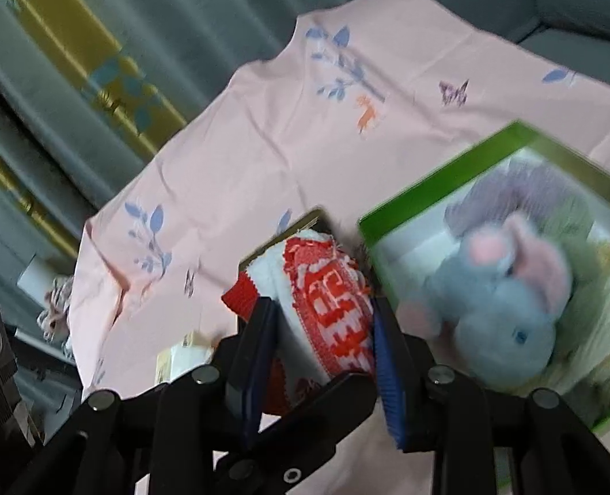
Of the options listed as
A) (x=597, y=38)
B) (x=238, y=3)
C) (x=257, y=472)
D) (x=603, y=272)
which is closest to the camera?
(x=257, y=472)

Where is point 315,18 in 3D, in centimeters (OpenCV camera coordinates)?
(1.6, -47.3, 62.4)

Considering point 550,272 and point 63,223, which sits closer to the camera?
point 550,272

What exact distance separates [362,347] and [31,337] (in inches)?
65.19

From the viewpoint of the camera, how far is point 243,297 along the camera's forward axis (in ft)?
0.431

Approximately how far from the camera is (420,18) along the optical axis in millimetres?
532

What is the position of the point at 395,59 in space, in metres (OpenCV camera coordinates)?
(0.156, -0.327, 0.541)

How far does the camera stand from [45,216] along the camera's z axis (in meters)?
1.095

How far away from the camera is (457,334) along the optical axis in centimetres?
18.9

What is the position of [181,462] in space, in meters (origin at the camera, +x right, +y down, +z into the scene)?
(-0.023, 0.040, 0.053)

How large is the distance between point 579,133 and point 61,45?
1324 mm

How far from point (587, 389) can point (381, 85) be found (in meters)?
0.535

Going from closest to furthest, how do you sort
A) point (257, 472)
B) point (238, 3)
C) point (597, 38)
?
point (257, 472)
point (597, 38)
point (238, 3)

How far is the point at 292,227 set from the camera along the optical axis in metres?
0.372

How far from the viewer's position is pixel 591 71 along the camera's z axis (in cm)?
36.4

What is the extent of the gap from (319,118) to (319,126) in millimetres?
16

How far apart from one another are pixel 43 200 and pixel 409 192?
4.212 ft

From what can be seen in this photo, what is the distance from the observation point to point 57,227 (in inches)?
44.59

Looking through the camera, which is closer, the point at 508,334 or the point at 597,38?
the point at 508,334

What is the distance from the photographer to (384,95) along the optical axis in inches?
21.52

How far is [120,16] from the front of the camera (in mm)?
817

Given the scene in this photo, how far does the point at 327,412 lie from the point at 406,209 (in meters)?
0.272

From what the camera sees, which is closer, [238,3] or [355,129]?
[355,129]
